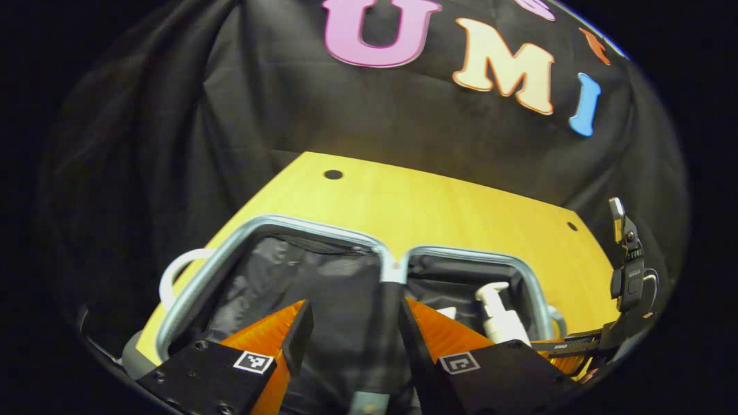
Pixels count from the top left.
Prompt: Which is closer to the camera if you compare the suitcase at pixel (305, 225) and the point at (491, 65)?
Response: The suitcase at pixel (305, 225).

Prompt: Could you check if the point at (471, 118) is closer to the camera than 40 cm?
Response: No.

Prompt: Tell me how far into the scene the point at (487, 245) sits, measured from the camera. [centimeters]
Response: 42.2 cm.

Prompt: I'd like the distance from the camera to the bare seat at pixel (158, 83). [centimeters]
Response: I can't see the bare seat here.

